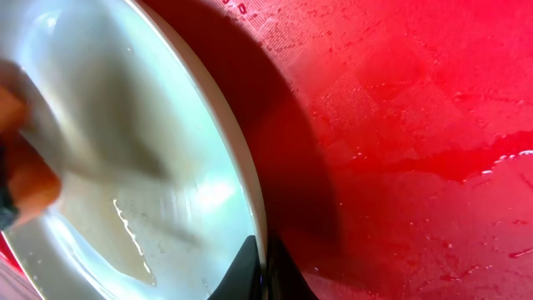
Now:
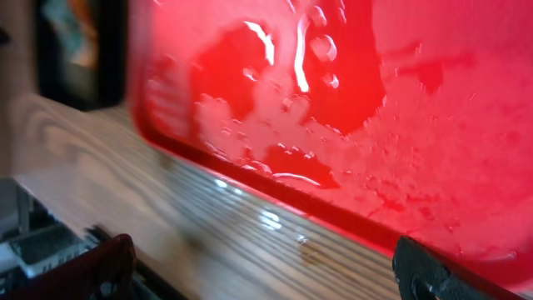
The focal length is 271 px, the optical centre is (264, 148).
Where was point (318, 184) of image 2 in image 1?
out of view
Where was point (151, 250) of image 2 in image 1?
out of view
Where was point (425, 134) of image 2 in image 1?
out of view
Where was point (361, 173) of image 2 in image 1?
out of view
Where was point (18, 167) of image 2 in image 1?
out of view
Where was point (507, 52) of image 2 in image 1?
out of view
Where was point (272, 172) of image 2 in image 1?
out of view
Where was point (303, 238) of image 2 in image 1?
out of view
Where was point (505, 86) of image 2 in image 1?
out of view
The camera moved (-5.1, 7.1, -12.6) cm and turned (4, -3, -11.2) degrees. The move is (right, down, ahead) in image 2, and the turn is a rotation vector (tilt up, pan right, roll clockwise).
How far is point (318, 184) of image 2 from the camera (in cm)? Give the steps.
Same point in image 1: out of view, so can't triangulate
Estimated depth ~ 23.4 cm
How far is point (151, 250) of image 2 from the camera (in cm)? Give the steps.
Same point in image 1: out of view, so can't triangulate
Estimated depth ~ 38.4 cm
